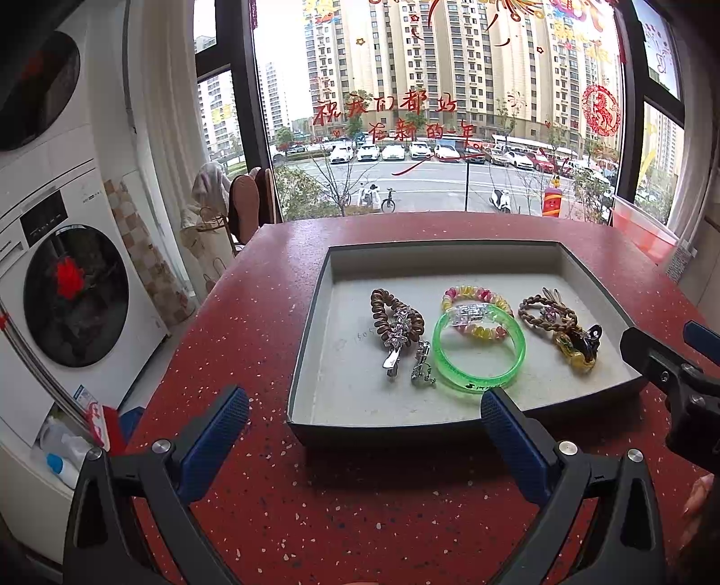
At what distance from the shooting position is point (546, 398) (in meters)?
0.17

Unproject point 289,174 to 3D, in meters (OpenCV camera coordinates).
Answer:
(-0.327, -0.587, 1.096)

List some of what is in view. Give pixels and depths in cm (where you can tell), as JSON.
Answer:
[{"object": "pink-and-yellow bead bracelet", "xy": [492, 333]}, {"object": "shallow grey tray", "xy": [314, 324], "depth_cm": 22.4}, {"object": "red speckled table", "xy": [252, 315], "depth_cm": 27.5}, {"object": "green bangle", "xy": [476, 355]}, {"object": "large window", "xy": [428, 90]}]

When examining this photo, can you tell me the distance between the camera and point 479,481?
0.13 metres

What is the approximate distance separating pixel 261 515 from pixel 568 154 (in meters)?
1.42

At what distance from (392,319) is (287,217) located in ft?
3.87

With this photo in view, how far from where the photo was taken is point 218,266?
41.71 inches

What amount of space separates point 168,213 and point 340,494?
121.7 centimetres

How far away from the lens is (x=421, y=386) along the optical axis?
0.19 meters

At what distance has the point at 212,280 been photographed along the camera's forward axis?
3.497 feet

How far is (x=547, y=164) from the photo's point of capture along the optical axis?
2.879ft

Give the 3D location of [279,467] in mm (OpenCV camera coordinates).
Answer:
(-54, 102, 152)

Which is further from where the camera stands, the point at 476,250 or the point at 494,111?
the point at 494,111

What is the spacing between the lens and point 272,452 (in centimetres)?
16.1

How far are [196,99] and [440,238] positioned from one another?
1099 mm

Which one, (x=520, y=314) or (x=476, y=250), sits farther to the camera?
(x=476, y=250)

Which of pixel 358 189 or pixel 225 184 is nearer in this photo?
pixel 225 184

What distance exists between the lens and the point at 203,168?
77.0cm
